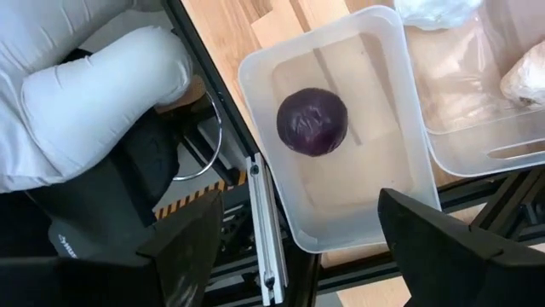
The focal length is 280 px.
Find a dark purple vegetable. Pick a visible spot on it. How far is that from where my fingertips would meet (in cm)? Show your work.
Where the fingertips would meet: pixel (301, 202), depth ~ 10.9 cm
Dark purple vegetable: pixel (312, 113), depth ~ 23.9 cm
Forward = object depth - fingertip depth = 23.9 - 10.9 = 13.0 cm
Right of the fingertips ~ 2.2 cm
Down from the fingertips ~ -5.5 cm
Straight-line distance = sqrt(forward**2 + right**2 + down**2) = sqrt(13.0**2 + 2.2**2 + (-5.5)**2) = 14.3 cm
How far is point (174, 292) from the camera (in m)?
0.067
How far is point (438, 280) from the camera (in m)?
0.072
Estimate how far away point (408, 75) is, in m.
0.205
